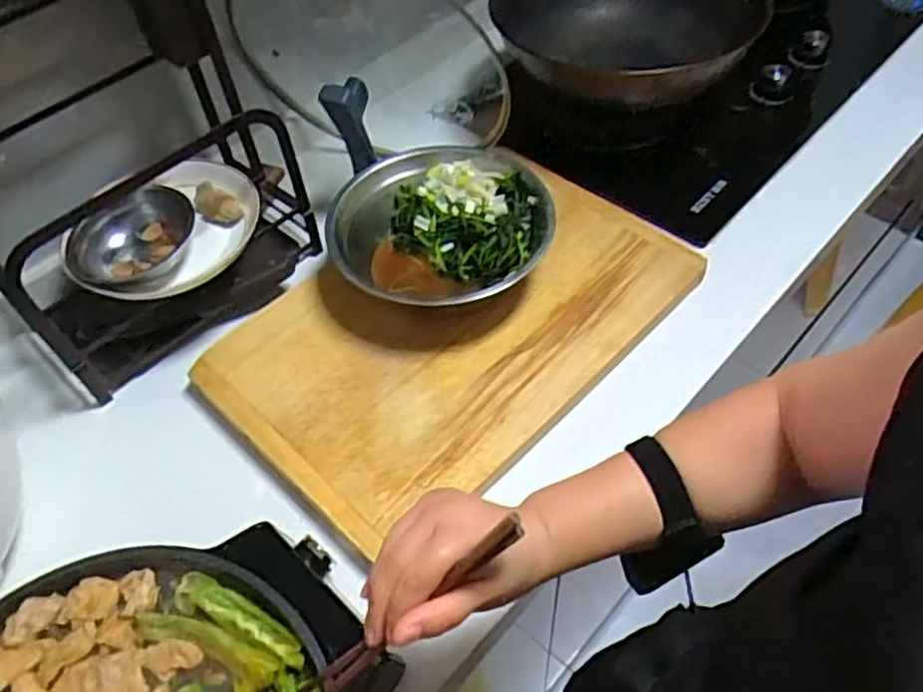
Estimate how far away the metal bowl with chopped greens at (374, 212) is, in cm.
77.7
